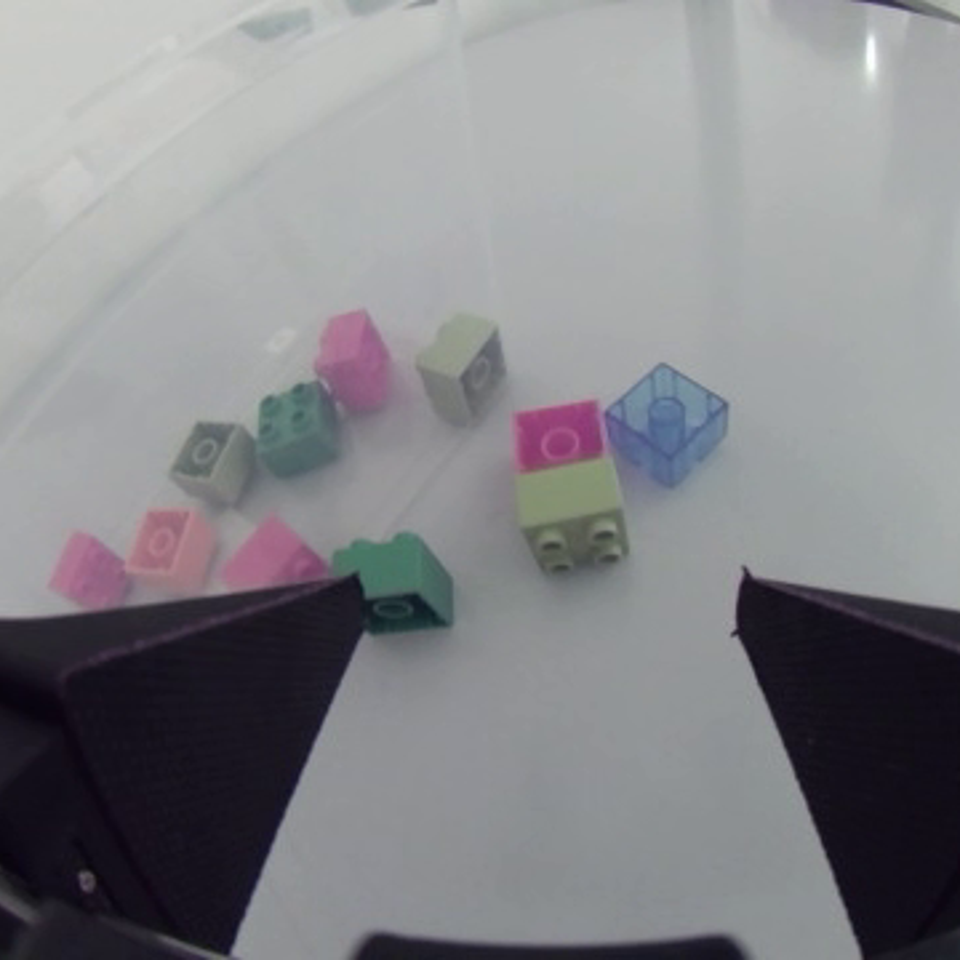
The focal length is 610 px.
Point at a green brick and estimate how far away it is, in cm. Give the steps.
Pixel: (569, 516)
Endpoints: (522, 527), (621, 507)
Apparent size = sqrt((621 - 522)^2 + (527 - 507)^2) = 101 px
Physical size: about 3.0 cm
Depth = focal length * physical size / apparent size = 610 * 3.0 / 101 = 18.1 cm
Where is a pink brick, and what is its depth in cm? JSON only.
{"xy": [273, 561], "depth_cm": 17.0}
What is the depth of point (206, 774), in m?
0.05
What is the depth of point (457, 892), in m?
0.14
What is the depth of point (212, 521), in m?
0.14
